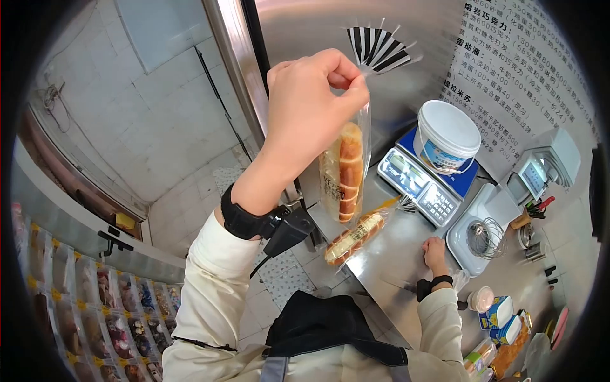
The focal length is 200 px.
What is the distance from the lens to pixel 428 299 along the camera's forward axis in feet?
1.177

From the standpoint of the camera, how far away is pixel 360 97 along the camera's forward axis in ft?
0.501

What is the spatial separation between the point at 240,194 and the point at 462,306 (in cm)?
73.0

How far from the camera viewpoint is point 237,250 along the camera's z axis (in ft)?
0.662

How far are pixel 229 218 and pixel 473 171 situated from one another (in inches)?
32.28

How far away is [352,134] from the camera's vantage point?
22.3 cm

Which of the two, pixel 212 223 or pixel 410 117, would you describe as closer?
pixel 212 223

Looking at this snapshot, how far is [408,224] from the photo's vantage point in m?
0.600

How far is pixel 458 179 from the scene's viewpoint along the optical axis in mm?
540

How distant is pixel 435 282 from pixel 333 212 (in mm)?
356

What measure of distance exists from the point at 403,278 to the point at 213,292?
1.941 ft

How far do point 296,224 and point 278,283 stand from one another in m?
1.237

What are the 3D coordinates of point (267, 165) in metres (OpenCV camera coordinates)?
(-0.034, -0.023, 0.162)

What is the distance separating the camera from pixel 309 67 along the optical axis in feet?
0.413

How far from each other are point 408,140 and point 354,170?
1.665 ft

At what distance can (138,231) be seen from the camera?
1444mm

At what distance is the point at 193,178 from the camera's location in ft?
5.749

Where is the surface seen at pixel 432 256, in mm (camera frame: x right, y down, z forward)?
(372, 191, 478)

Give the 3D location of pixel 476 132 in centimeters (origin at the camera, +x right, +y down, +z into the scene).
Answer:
(55.2, -19.7, 43.8)
